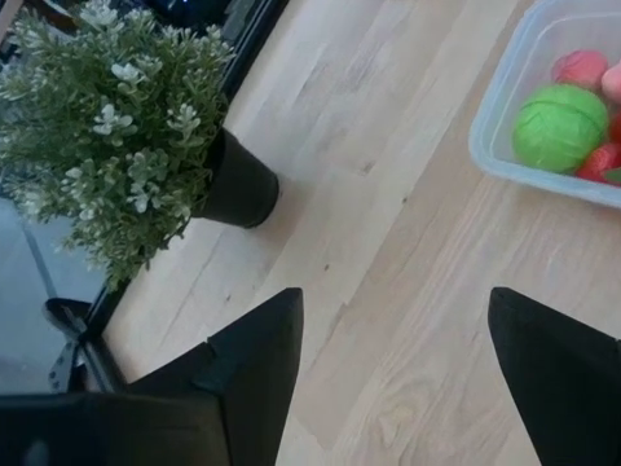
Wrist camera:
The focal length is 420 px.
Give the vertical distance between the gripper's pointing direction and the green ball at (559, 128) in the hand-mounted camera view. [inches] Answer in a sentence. In gripper coordinates, the vertical delta from the gripper's pointing axis to the green ball at (559, 128) is 1.3 in up.
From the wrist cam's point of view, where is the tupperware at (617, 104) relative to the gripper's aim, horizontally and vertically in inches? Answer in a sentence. For the TCP to aim directly at the tupperware at (617, 104), the required in-plane correction is 5.4 in right and 1.8 in up.
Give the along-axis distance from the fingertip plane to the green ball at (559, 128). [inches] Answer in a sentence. Along the gripper's pointing direction, the green ball at (559, 128) lies ahead of the fingertips by 5.5 in.
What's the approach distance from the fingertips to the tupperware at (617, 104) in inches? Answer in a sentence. In the gripper's forward direction, the gap from the tips to the tupperware at (617, 104) measures 6.2 in.
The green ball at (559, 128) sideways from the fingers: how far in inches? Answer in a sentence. In the left-right direction, the green ball at (559, 128) is displaced from the claw by 3.9 in right.
